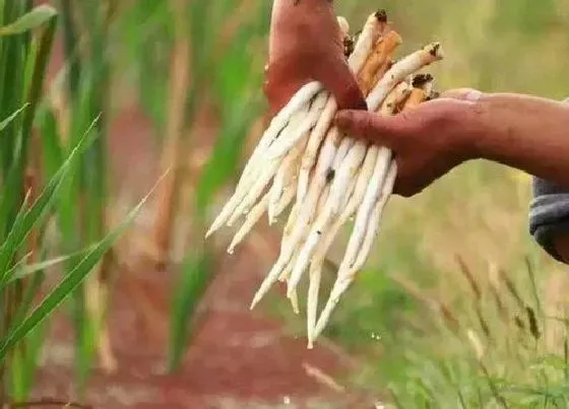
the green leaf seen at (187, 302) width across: 0.05 m
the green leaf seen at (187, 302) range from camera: 4.05 m
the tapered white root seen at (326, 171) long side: 0.40 m
